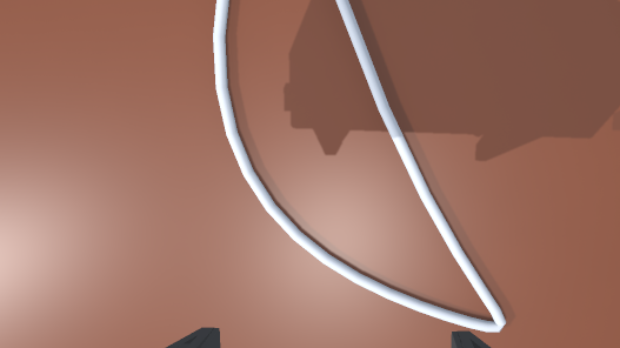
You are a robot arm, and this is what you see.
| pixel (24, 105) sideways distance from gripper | 16 cm to the left. |
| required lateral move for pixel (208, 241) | Left. |
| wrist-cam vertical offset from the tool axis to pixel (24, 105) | 6 cm up. |
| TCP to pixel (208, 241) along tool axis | 11 cm. |
